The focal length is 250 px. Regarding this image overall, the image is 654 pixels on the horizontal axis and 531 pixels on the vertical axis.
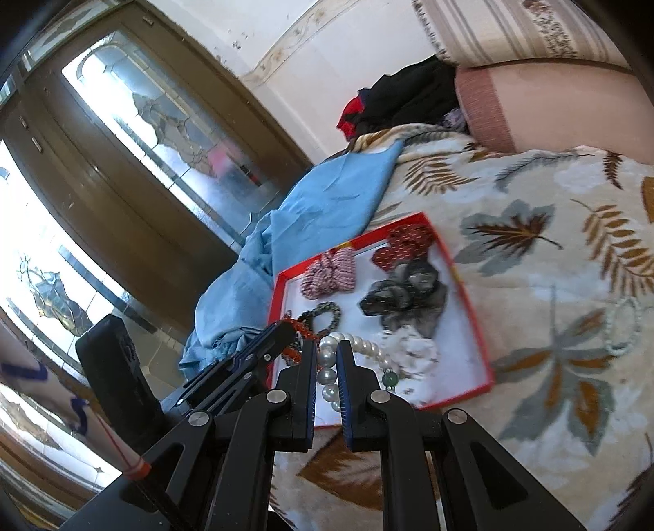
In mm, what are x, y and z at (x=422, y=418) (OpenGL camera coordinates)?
(32, -44, -67)

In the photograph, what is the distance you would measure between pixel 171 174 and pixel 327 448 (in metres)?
1.056

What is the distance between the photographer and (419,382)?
0.197 meters

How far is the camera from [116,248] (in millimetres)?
717

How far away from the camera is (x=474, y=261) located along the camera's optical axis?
0.269 metres

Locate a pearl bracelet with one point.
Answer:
[327,368]

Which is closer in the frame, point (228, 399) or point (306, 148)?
point (228, 399)

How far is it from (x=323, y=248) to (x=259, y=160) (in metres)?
0.819

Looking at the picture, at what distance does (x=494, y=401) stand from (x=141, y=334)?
3.726 feet

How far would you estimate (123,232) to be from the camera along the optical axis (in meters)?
0.725

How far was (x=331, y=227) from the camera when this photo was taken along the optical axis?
0.507 m

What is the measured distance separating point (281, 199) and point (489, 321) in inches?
43.02

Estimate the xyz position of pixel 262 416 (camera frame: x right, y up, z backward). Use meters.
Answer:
(-0.018, -0.039, -0.064)

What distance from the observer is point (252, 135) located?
990mm

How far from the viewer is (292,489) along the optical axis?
0.695 ft

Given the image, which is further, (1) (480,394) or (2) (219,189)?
(2) (219,189)

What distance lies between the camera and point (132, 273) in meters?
0.774

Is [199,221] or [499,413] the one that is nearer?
[499,413]
